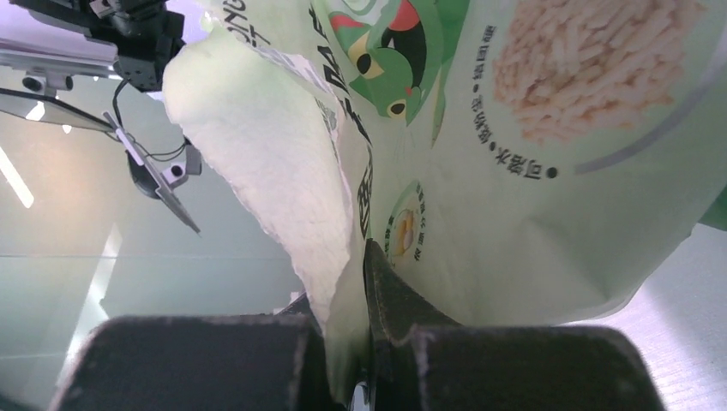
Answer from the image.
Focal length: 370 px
Please identify which of the spot at column 14, row 176 and the spot at column 197, row 265 is nearest the camera. Answer in JSON. -> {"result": "spot at column 14, row 176"}
Please identify which of the spot at column 195, row 294 and the spot at column 25, row 263 is nearest the camera. Answer in JSON. -> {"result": "spot at column 25, row 263"}
i need the depth for the spot at column 212, row 286
Use m. Answer in JSON. -> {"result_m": 1.70}
